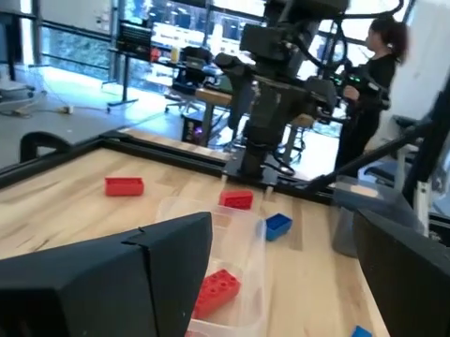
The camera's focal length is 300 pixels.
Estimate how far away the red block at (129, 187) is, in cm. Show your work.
Real span ≈ 6.4 cm
Endpoints: (105, 187), (143, 187)
Span in the image = 143 − 105 = 38 px
Distance from the camera = focal length × real span ÷ span in the image = 300 × 6.4 ÷ 38 = 50.5 cm
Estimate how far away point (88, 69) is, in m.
4.50
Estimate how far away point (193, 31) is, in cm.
404.4
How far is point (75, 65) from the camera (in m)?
4.50
